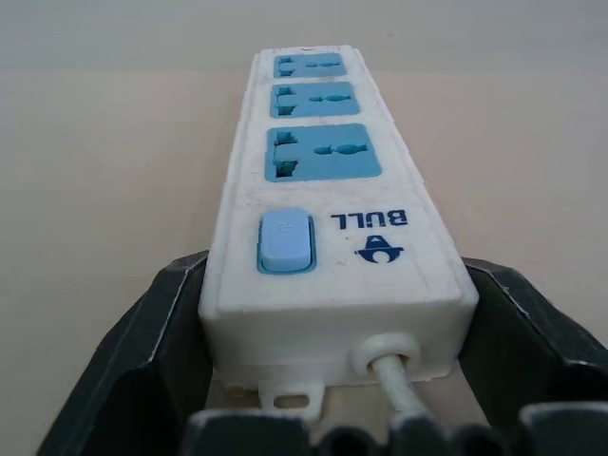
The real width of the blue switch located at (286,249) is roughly 0.011 m.
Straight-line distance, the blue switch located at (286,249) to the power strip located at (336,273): 0.011 m.
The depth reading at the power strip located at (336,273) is 0.077 m.
